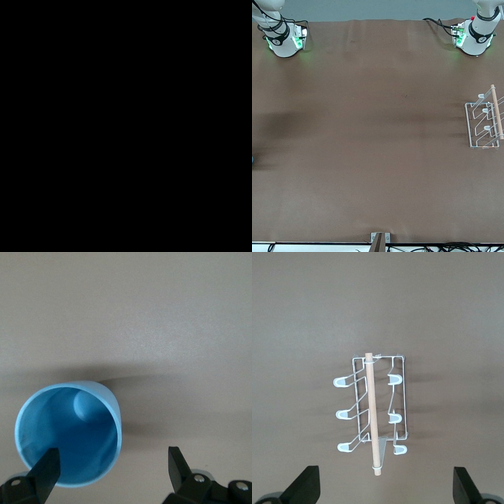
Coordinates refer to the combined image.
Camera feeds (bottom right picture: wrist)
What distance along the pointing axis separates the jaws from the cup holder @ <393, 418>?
29.5cm
